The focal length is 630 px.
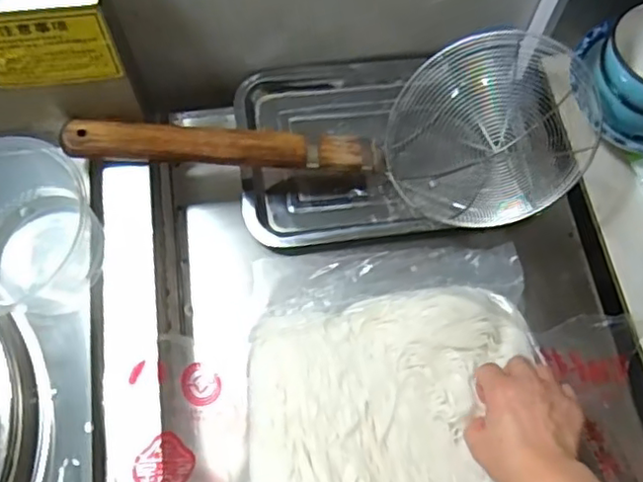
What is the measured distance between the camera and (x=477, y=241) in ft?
2.07

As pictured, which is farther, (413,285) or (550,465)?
(413,285)

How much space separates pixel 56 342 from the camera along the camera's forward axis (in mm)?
546

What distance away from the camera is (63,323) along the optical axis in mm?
549

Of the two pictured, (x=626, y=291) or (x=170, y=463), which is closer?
(x=170, y=463)

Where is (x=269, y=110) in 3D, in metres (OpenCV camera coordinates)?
(-0.055, -0.138, 0.673)

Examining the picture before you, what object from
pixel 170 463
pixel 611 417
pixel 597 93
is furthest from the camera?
pixel 597 93

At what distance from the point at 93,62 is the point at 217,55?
0.589 ft

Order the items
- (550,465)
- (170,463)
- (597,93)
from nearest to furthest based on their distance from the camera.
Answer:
(550,465) < (170,463) < (597,93)

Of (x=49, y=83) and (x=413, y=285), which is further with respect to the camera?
(x=413, y=285)

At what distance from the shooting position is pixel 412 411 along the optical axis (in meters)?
0.55

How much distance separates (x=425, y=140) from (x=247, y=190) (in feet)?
0.65

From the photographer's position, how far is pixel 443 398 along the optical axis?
54.9cm

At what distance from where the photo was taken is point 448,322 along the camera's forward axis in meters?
0.57

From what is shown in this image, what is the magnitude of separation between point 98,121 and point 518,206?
0.39 m

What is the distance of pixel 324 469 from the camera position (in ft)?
1.73

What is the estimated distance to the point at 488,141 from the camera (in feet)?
2.19

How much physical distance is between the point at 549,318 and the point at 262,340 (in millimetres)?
274

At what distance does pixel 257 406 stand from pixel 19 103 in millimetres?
321

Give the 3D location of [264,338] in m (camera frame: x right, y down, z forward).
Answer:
(-0.051, 0.088, 0.576)

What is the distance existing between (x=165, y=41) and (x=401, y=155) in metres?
0.26

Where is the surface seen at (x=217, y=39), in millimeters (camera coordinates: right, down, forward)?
(-104, -203, 644)

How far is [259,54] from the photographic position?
673 mm
